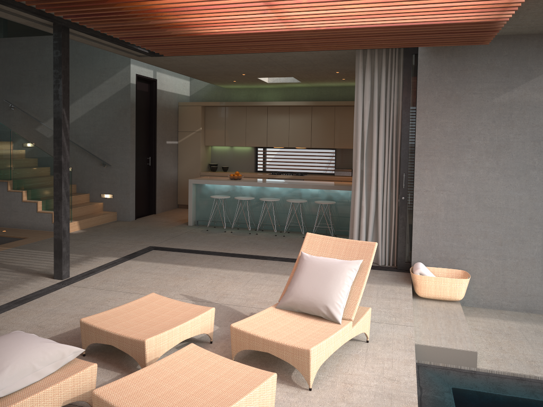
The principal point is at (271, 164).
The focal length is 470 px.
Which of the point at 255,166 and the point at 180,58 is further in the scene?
the point at 255,166

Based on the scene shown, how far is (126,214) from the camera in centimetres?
945

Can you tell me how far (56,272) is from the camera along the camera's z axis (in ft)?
17.9

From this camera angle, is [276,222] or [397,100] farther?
[276,222]

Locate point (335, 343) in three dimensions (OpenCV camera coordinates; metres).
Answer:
(0.47, 1.30, 3.40)

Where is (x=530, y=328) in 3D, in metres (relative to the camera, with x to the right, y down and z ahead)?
(2.80, 1.78, 5.06)

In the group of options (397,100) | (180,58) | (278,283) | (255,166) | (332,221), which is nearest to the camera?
(278,283)

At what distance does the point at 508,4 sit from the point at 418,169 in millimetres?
2473

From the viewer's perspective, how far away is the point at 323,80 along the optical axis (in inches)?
386

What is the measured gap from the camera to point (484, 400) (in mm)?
3635

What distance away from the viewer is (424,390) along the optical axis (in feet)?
12.3

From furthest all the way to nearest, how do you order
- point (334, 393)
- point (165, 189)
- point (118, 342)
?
point (165, 189), point (118, 342), point (334, 393)

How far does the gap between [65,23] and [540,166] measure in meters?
5.62

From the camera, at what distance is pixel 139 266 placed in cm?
616

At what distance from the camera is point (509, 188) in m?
5.55

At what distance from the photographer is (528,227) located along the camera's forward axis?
18.1 ft

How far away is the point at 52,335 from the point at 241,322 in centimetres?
169

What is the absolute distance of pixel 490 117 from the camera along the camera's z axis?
18.3 ft

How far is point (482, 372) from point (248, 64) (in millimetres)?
5685

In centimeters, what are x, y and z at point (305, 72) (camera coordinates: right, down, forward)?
(63, -170, 874)

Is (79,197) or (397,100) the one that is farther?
(79,197)

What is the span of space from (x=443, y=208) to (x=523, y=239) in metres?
0.96

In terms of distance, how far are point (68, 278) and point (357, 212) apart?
12.2 ft
